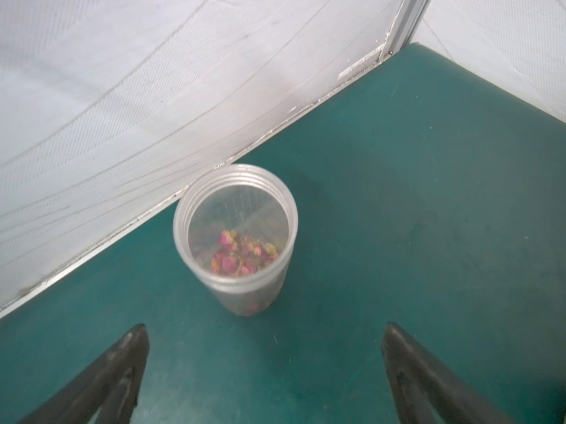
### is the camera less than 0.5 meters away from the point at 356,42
yes

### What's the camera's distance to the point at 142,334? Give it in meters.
The point at 142,334 sits about 0.09 meters away.

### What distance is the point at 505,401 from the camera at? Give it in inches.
8 inches.

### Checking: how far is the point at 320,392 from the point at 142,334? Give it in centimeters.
Best guess: 16 centimeters.

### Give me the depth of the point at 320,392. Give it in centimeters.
Looks like 19 centimeters.

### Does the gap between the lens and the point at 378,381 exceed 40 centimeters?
no

